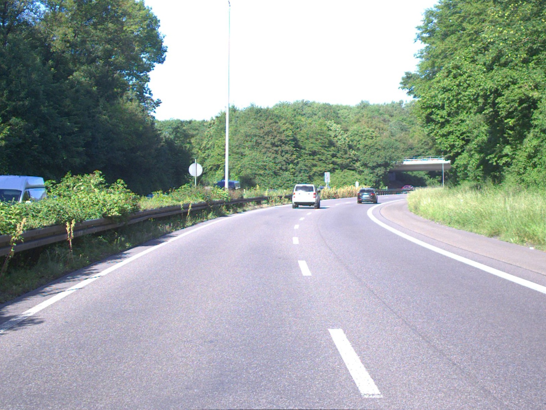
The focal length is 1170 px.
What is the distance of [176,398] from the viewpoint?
8.53 meters

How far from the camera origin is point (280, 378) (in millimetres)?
9466

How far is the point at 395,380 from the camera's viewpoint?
31.3ft

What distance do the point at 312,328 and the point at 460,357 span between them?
248cm

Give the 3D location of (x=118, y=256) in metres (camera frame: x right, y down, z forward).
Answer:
(-3.29, 1.10, 24.99)

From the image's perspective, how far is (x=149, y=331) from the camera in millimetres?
12531

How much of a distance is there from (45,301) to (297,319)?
3684 millimetres

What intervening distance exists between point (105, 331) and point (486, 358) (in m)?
4.07

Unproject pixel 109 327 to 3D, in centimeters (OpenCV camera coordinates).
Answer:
(-178, 132, 1272)

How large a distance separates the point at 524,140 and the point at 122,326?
47394 millimetres

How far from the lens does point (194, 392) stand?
8.83m

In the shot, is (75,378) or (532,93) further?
(532,93)

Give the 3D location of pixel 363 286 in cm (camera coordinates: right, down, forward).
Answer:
(144, 129, 1861)

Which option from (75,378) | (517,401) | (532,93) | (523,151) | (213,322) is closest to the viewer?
(517,401)

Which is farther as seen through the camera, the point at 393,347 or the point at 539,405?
the point at 393,347

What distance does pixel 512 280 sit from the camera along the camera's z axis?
2050 centimetres

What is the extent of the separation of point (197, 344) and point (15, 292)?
537cm

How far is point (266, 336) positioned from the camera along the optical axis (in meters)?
12.2

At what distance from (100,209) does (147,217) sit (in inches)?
273

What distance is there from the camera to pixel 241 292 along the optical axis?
17.2 m

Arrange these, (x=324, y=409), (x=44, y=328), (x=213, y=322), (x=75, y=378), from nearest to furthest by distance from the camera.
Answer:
(x=324, y=409), (x=75, y=378), (x=44, y=328), (x=213, y=322)

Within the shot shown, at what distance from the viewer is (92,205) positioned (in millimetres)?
27439
